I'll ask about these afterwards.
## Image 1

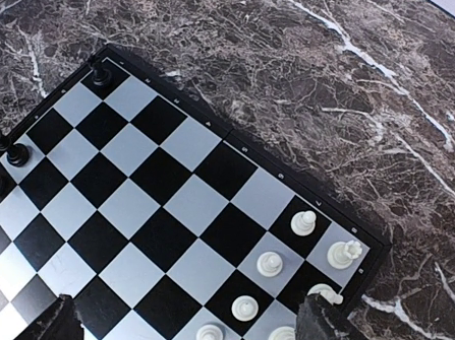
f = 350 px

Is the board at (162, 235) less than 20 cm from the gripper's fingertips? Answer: Yes.
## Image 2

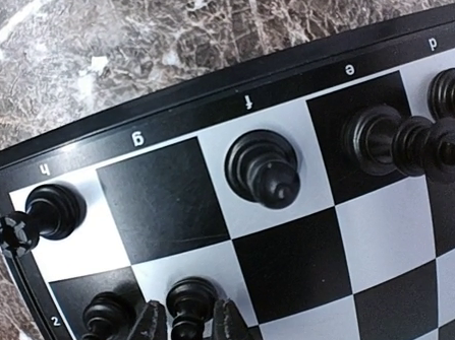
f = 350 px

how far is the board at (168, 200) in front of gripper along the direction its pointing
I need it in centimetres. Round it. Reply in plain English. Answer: Something like 2 cm.
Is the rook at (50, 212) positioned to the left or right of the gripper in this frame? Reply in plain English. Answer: Left for the rook at (50, 212).
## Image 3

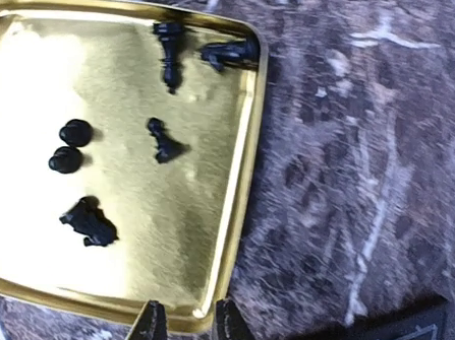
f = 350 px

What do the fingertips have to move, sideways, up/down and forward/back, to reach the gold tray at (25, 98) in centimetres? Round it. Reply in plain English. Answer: Move 10 cm left, 3 cm up and 12 cm forward.
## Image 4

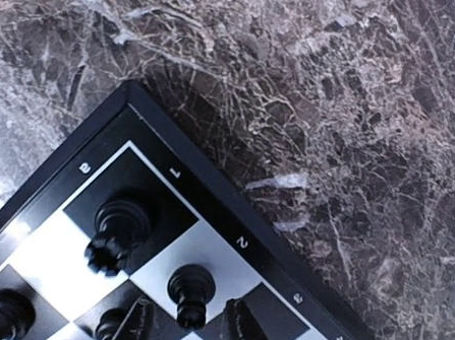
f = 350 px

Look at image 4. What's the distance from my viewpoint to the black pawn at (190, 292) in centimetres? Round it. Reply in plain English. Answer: Depth: 10 cm.
